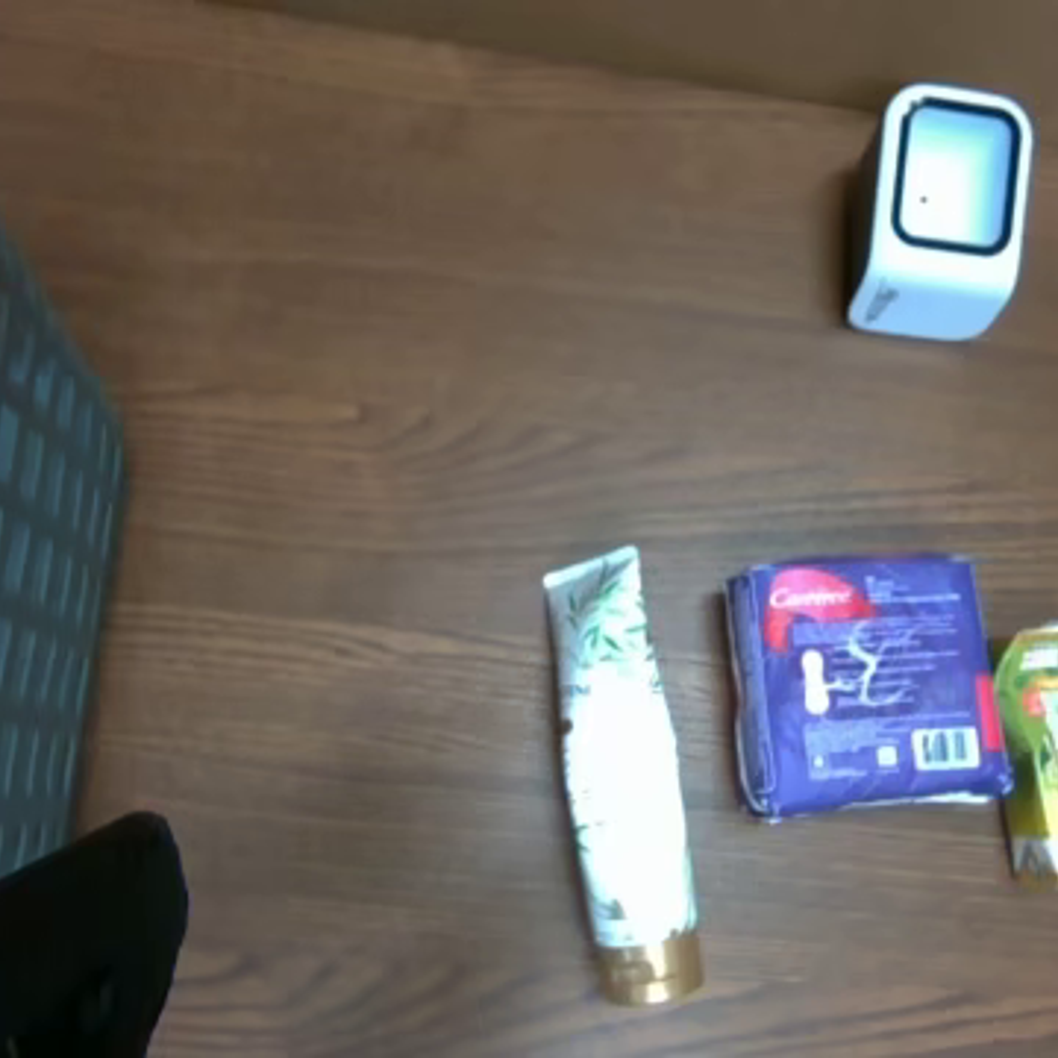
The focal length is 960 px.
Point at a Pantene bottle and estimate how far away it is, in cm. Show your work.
Location: (615, 718)
Edges: (568, 784), (676, 771)
Span in pixels = sqrt((676 - 568)**2 + (784 - 771)**2) = 109 px
True span ~ 5.2 cm
Depth = focal length * true span / span in pixels = 960 * 5.2 / 109 = 45.8 cm
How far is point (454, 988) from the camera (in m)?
0.459
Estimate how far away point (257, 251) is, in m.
0.546
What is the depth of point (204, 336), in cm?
52.7
